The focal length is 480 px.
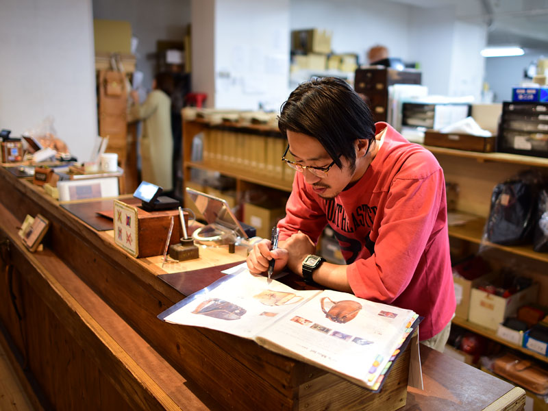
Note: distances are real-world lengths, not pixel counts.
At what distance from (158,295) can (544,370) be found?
214 centimetres

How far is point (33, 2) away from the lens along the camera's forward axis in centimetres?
482

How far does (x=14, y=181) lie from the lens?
9.49 ft

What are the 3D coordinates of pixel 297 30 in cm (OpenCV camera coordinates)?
(35, -256, 708)

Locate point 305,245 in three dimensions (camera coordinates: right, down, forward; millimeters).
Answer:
(87, 112, 1355)

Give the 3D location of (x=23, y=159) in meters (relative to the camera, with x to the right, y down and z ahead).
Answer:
(-1.78, -0.33, 3.44)

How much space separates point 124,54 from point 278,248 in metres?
5.53

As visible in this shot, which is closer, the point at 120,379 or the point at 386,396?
the point at 386,396

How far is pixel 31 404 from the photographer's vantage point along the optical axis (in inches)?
94.3

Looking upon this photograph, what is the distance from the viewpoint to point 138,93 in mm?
6531

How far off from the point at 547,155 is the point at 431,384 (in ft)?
6.00

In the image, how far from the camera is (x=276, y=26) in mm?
5914

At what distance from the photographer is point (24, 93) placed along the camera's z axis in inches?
195

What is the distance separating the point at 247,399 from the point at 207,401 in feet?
0.56

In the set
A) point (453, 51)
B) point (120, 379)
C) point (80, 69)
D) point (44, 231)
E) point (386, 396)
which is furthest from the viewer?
point (453, 51)

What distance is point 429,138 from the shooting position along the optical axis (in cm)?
297

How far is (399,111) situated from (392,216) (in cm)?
248

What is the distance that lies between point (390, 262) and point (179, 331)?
586mm

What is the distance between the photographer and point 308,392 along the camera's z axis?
91 cm

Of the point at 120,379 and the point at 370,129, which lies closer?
the point at 370,129

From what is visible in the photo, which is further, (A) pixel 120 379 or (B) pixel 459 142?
(B) pixel 459 142

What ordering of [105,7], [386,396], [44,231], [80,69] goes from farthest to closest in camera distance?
1. [105,7]
2. [80,69]
3. [44,231]
4. [386,396]

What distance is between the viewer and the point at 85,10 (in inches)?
199
